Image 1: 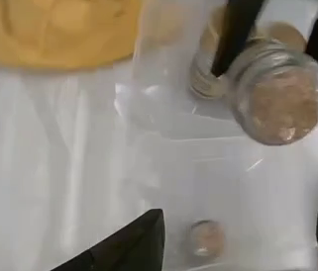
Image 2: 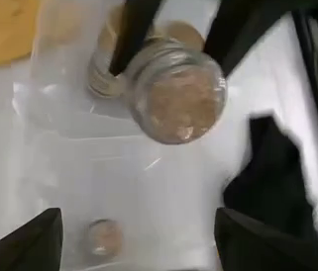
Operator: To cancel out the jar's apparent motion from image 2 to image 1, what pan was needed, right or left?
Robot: right
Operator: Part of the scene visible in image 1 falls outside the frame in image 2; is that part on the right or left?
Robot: left
